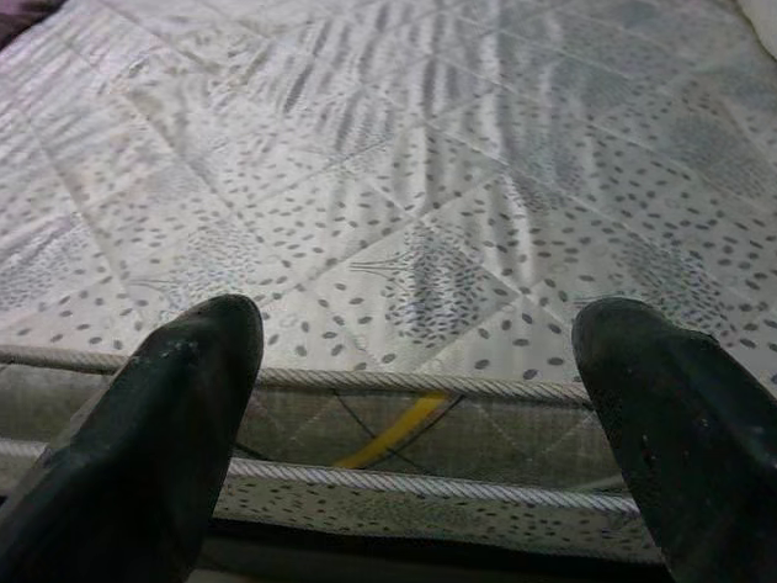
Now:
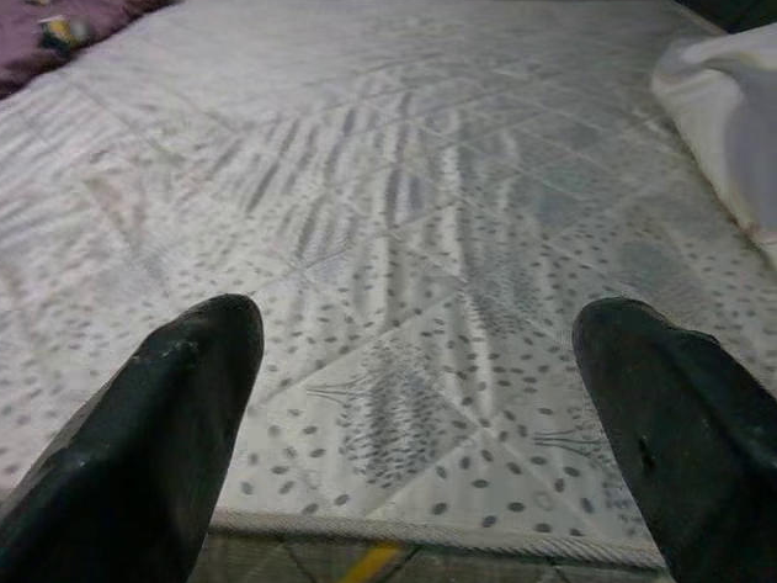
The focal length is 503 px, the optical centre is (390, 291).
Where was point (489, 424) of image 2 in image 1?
[529, 291]
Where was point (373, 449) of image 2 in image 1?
[417, 315]
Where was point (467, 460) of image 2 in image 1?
[508, 322]
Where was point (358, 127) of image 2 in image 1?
[392, 22]
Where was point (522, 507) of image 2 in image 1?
[562, 361]
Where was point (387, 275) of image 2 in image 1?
[426, 162]
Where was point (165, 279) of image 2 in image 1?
[211, 177]
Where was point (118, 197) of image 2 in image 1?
[160, 107]
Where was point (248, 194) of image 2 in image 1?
[284, 95]
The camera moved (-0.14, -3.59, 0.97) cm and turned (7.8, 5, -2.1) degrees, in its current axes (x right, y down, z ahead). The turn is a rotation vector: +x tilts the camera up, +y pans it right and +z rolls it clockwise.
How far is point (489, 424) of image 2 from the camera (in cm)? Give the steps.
Match in image 1: (529, 291)
Lens distortion: small
Without the rotation = (529, 291) rotated by (-7.8, -5, 2.1) degrees = (482, 364)
Shift in y = 364 - 424 = -60 px
Pixels from centre = 364 - 291 = 73 px
Depth = (focal length * move down - pixels from centre * move ahead) / shift = (503 * (-3.59) - 73 * 0.97) / (-60) = (-1805.77 - 70.81) / (-60) = -1876.58 / (-60) = 31.3 cm
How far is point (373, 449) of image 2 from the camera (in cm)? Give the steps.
Match in image 1: (417, 315)
Lens distortion: small
Without the rotation = (417, 315) rotated by (-7.8, -5, 2.1) degrees = (371, 385)
Shift in y = 385 - 449 = -64 px
Pixels from centre = 385 - 291 = 94 px
Depth = (focal length * move down - pixels from centre * move ahead) / shift = (503 * (-3.59) - 94 * 0.97) / (-64) = (-1805.77 - 91.18) / (-64) = -1896.95 / (-64) = 29.6 cm
